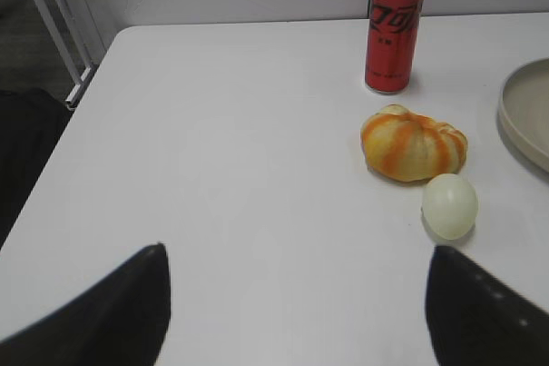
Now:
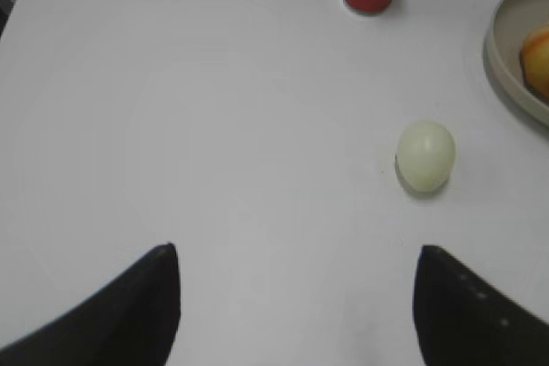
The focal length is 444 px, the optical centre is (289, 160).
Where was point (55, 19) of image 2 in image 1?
[119, 106]
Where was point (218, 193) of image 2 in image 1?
[257, 245]
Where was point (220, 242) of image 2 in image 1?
[260, 289]
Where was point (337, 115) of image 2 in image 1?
[364, 176]
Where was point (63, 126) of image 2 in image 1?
[122, 190]
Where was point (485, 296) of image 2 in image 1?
on the gripper
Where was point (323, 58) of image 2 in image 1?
[350, 130]
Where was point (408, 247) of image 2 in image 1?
hidden
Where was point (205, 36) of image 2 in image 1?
[246, 115]
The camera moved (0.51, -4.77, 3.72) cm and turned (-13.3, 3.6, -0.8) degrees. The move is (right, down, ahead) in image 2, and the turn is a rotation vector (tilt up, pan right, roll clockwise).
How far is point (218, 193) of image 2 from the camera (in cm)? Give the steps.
In image 1: (257, 245)
Lens distortion: small
Corrected for the turn = (257, 245) rotated by (13.3, -3.6, 0.8) degrees = (229, 140)
Parallax in y = 140 − 193 = -53 px
Pixels from centre = 140 − 160 = -20 px
Depth = (focal length × move down − pixels from centre × move ahead) / parallax = (444 × (-4.77) − (-20) × 3.72) / (-53) = (-2117.88 − (-74.4)) / (-53) = -2043.48 / (-53) = 38.6 cm
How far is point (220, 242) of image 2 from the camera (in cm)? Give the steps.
In image 1: (260, 289)
Lens distortion: small
Corrected for the turn = (260, 289) rotated by (13.3, -3.6, 0.8) degrees = (232, 182)
Parallax in y = 182 − 242 = -60 px
Pixels from centre = 182 − 160 = 22 px
Depth = (focal length × move down − pixels from centre × move ahead) / parallax = (444 × (-4.77) − 22 × 3.72) / (-60) = (-2117.88 − 81.84) / (-60) = -2199.72 / (-60) = 36.7 cm
